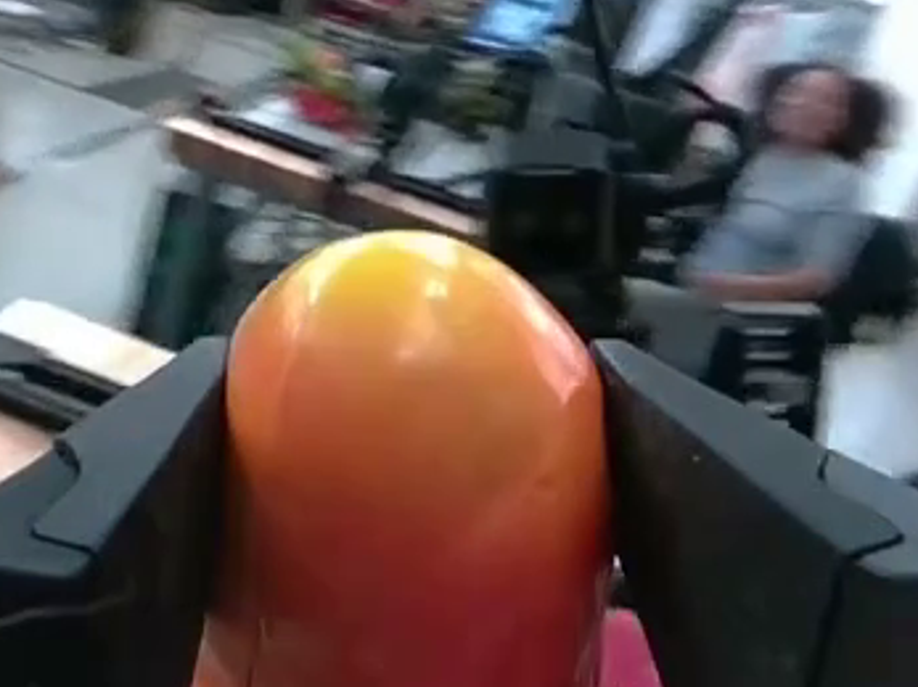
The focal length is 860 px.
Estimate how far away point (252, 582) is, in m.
0.085
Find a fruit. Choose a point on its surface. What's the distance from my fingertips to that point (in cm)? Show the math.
Where the fingertips would meet: at (426, 383), depth ≈ 11.0 cm
Fruit: at (414, 513), depth ≈ 8.1 cm
Forward = object depth - fingertip depth = 8.1 - 11.0 = -2.9 cm
Right of the fingertips ≈ -0.4 cm
Down from the fingertips ≈ 0.8 cm
Distance = √(forward² + right² + down²) = √((-2.9)² + (-0.4)² + 0.8²) = 3.0 cm
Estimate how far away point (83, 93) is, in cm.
485.2
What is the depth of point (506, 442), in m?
0.084
